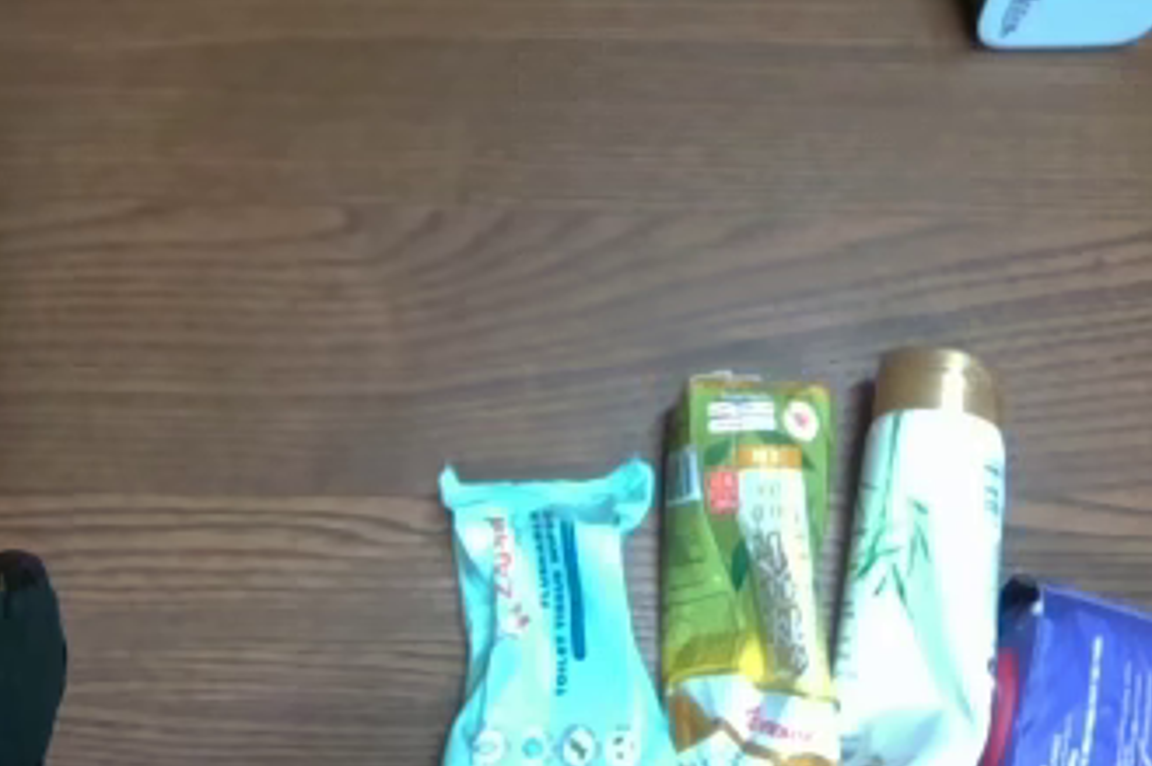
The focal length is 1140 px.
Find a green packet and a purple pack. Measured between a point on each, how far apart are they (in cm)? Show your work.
Green packet: pixel (754, 424), depth ≈ 39.9 cm
Purple pack: pixel (1118, 760), depth ≈ 35.1 cm
Difference in the image plane ≈ 14.5 cm
Depth difference = 39.9 - 35.1 = 4.8 cm
Distance = √(difference in the image plane² + depth difference²) = √(14.5² + 4.8²) = 15.3 cm
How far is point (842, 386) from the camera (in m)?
0.458
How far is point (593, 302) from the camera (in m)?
0.466
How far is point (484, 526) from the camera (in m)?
0.398
